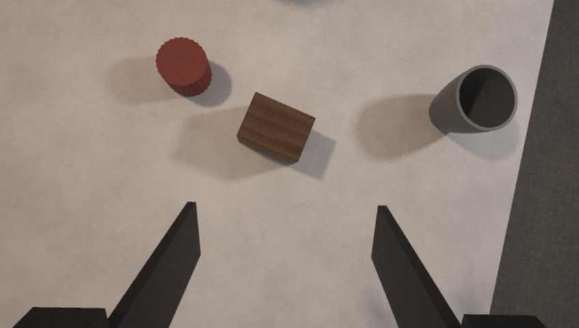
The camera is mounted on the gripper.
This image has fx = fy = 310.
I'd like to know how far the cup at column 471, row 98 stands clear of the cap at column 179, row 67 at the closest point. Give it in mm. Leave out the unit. 206
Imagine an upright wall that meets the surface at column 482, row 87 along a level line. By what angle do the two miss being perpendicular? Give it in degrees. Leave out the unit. 81
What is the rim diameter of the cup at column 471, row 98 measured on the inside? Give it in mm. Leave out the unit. 51
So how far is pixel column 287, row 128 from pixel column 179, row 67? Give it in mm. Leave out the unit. 101
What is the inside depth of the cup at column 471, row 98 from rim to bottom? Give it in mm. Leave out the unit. 50
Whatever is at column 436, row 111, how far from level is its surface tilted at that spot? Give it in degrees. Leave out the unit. 78
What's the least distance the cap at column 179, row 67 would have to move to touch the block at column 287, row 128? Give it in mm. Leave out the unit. 45
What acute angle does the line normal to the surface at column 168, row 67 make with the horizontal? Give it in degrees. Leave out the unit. 90
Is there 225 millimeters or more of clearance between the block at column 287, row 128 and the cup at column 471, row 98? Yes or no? No.
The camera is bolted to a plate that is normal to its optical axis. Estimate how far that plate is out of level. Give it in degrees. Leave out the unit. 8
